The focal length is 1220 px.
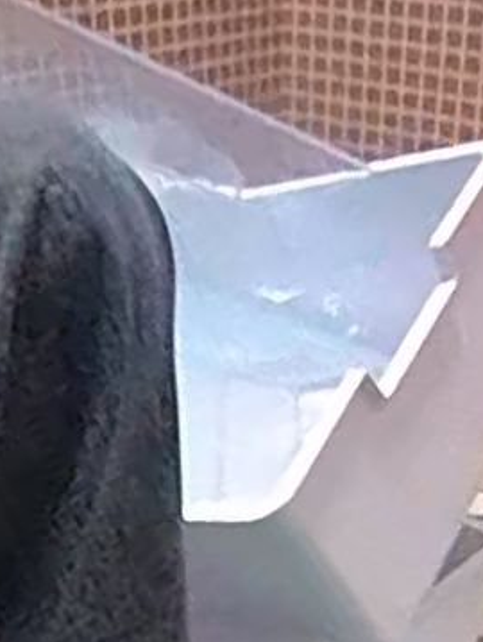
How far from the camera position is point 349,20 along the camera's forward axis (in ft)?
5.599

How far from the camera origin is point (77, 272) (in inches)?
15.00

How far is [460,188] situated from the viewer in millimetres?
721

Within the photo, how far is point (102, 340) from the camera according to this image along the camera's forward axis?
15.29 inches

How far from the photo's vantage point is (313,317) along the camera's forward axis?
0.773 m

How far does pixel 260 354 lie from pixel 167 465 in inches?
15.54

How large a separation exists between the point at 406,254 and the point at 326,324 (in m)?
0.073

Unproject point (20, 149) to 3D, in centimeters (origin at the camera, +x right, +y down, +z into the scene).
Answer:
(-6.4, -4.9, 37.2)

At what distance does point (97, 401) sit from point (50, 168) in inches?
2.83

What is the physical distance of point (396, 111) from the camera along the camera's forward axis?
2.270 ft

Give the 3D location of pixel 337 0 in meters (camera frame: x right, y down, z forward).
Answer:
(0.133, -0.431, 1.712)

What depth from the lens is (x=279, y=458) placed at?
849 mm

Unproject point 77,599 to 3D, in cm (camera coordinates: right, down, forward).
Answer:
(-5.7, 9.7, 42.3)

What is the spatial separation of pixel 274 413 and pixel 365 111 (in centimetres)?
22.5

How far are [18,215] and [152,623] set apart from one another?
0.167 meters

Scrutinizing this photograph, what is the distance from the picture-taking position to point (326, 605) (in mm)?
624

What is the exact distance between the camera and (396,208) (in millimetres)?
761
